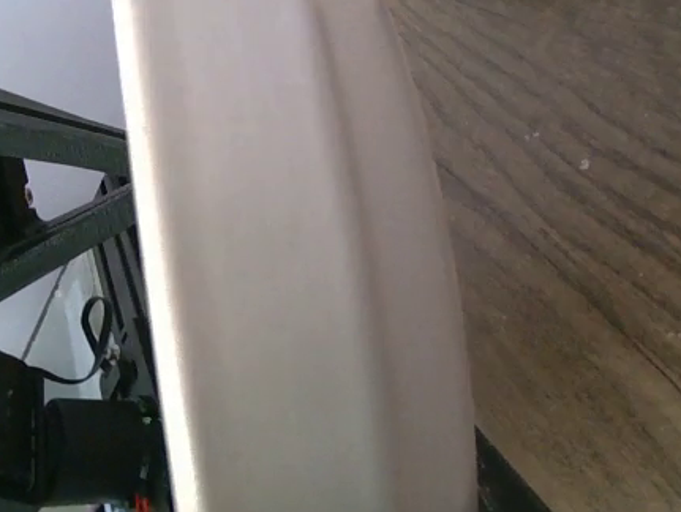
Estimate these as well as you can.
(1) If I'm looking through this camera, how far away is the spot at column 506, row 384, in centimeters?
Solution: 21.8
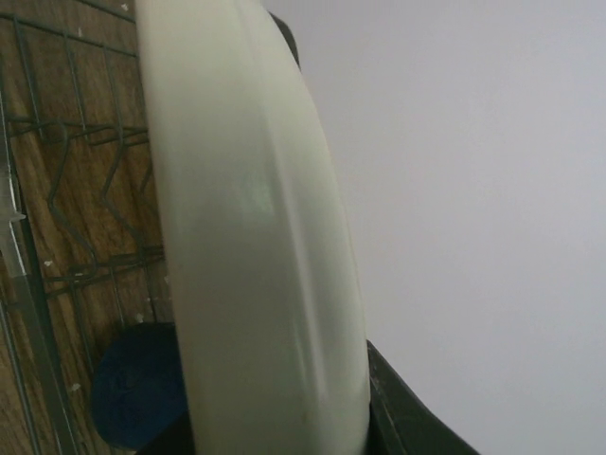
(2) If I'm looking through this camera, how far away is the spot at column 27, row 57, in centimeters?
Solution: 24.3
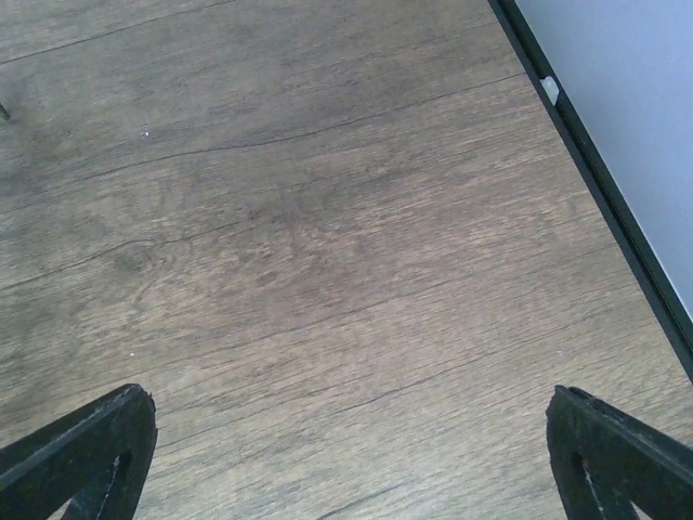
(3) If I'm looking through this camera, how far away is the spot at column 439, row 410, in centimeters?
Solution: 20.9
